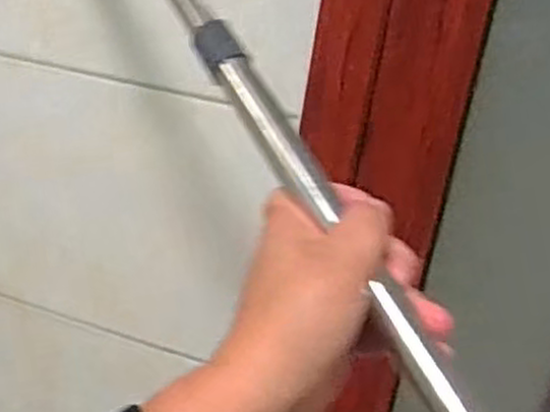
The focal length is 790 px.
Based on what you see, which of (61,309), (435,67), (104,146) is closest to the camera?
(435,67)

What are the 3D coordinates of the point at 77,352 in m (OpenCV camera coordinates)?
(-0.245, 0.182, 0.958)

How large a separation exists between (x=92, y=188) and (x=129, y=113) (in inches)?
3.97

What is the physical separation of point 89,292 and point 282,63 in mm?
363

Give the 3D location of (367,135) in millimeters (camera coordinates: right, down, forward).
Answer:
(84, -65, 755)

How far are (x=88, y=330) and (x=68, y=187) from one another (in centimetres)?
18.2

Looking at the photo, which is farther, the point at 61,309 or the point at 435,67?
the point at 61,309

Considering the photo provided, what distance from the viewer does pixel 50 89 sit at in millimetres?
850

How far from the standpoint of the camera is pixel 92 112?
84.7cm

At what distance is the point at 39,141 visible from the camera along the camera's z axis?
2.870ft

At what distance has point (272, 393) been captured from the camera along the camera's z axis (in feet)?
1.12

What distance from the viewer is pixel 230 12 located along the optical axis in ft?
2.51

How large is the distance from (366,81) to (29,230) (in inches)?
17.38

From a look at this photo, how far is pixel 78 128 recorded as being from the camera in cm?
85.6

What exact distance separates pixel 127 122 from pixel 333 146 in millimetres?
228

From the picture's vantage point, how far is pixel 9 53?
84.9cm

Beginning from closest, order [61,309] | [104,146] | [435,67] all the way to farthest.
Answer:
1. [435,67]
2. [104,146]
3. [61,309]

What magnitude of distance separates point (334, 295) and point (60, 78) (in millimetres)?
579

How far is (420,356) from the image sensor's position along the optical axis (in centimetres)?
35.8

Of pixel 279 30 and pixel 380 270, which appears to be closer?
pixel 380 270

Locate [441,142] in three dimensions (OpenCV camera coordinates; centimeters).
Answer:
(14.9, -5.6, 74.4)

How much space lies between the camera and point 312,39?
29.32 inches
